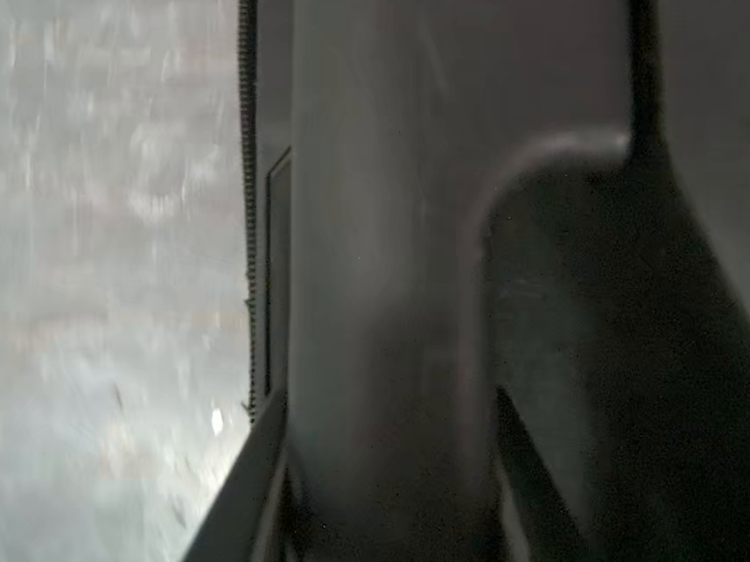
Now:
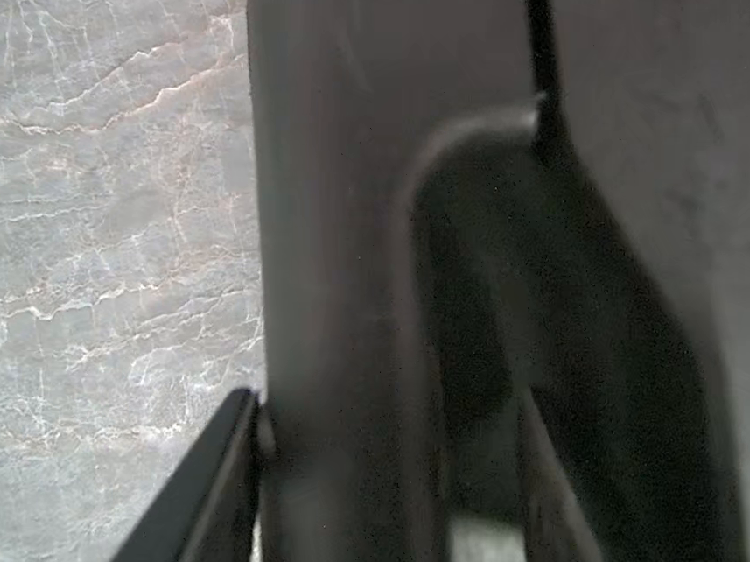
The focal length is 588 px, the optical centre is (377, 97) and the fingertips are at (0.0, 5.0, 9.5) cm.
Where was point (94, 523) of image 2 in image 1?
[58, 275]
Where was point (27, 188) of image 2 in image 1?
out of view
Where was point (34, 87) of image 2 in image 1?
out of view
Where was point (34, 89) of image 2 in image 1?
out of view
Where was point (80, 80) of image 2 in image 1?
out of view
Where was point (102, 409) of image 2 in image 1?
[94, 167]
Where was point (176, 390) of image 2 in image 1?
[177, 169]
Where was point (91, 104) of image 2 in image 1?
out of view
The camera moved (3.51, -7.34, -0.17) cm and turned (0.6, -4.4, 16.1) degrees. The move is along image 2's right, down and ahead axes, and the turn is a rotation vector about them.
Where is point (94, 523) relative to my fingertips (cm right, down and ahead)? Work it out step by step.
Match in image 1: (58, 275)
Lens distortion: small, but non-square pixels can throw off triangulation
Depth by eye ~ 26.7 cm
Right of the camera ~ -12.9 cm
Down from the camera ~ 18.2 cm
From the fingertips = (right, down, depth) - fingertips = (-12.9, 18.2, 26.7) - (0.0, 5.0, 9.5) = (-12.9, 13.2, 17.2) cm
Between the fingers? no
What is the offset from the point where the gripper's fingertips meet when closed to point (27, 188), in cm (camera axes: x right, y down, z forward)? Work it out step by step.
Match in image 1: out of view, so can't triangulate
Depth by eye ~ 28.4 cm
Right of the camera ~ -16.9 cm
Down from the camera ~ 4.1 cm
From the fingertips = (right, down, depth) - fingertips = (-16.9, 4.1, 28.4) - (0.0, 5.0, 9.5) = (-16.9, -0.9, 18.9) cm
Between the fingers? no
